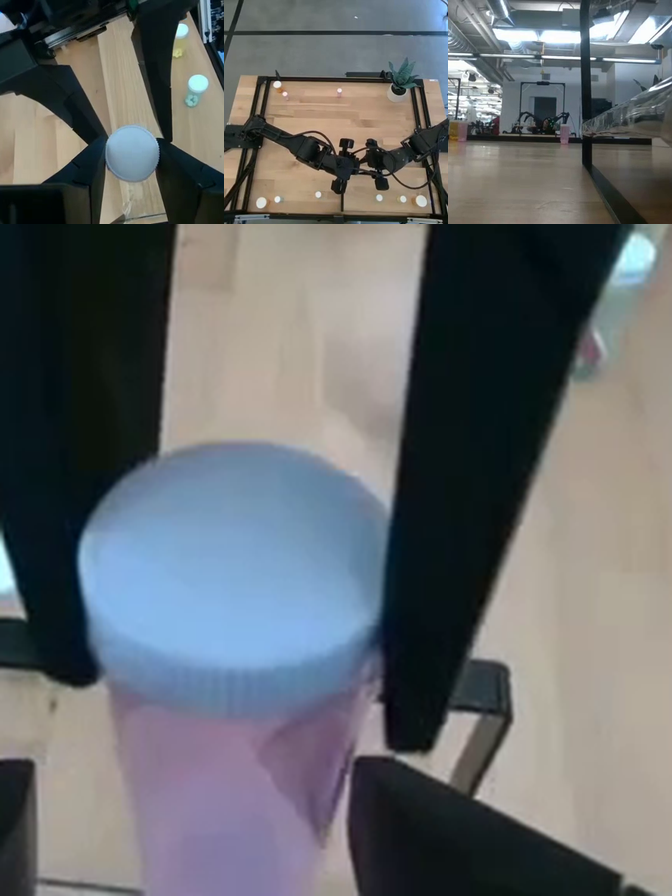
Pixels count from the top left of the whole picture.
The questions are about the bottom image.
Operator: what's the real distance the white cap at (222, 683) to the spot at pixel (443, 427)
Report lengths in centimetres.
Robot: Around 2.5 centimetres.
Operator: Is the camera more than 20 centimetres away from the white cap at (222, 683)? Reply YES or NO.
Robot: NO.
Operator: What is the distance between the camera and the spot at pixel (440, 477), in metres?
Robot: 0.077 metres, roughly.
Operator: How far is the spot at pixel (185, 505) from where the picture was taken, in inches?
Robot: It's 3.4 inches away.
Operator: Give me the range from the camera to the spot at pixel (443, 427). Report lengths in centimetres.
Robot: 7.5 centimetres.
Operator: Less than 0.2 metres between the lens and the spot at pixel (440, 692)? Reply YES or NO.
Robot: YES.
